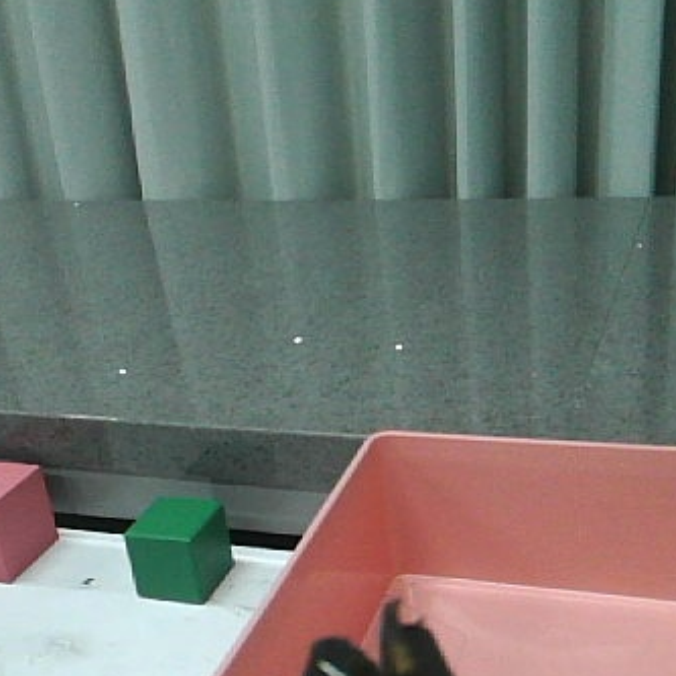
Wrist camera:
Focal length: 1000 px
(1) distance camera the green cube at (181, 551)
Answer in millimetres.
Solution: 625 mm
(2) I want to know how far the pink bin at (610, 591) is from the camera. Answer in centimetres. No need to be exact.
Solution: 60 cm
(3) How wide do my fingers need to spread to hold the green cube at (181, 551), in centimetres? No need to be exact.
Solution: 7 cm
